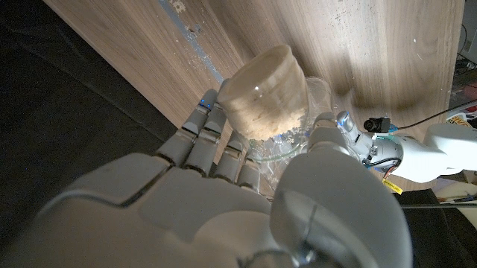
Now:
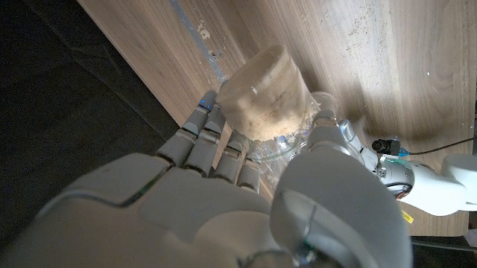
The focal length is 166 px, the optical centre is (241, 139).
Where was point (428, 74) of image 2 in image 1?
[414, 40]
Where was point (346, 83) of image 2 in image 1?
[334, 55]
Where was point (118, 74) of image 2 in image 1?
[81, 60]
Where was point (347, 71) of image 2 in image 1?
[336, 42]
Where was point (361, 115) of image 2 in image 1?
[348, 87]
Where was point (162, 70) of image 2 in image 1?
[133, 52]
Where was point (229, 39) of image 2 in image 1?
[208, 12]
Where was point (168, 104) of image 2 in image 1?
[146, 90]
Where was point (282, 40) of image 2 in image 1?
[267, 10]
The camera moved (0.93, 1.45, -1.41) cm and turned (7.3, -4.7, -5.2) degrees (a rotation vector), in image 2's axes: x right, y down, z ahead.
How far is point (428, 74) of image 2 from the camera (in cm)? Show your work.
Match in image 1: (414, 40)
Lens distortion: small, but non-square pixels can throw off triangulation
Depth ≈ 32.5 cm
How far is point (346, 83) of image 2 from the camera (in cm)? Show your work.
Match in image 1: (334, 55)
Lens distortion: small, but non-square pixels can throw off triangulation
Depth ≈ 37.8 cm
